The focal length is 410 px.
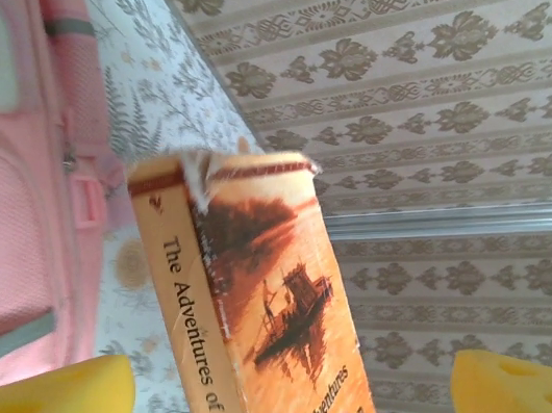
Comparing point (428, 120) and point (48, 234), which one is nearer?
point (48, 234)

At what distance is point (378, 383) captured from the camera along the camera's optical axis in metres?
0.720

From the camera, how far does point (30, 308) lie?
0.188 m

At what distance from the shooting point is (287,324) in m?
0.146

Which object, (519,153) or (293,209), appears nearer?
(293,209)

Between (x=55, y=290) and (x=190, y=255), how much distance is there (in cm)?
13.1

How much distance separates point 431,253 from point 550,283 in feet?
0.683

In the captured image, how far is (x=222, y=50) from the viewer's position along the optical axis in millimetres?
529

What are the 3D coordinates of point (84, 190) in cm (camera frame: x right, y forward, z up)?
(-11.9, 25.6, 1.0)

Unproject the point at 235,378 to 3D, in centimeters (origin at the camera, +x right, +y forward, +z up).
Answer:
(-1.1, 11.2, -4.8)

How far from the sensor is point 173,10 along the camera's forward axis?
0.473 m

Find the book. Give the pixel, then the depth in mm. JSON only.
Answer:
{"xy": [261, 305], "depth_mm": 132}

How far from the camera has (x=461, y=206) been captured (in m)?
0.787

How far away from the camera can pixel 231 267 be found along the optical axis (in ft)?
0.395

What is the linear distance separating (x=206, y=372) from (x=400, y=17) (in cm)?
45.8

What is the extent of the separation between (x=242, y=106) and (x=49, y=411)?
0.581 metres

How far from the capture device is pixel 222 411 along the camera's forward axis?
0.373ft

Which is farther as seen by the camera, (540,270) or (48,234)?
(540,270)
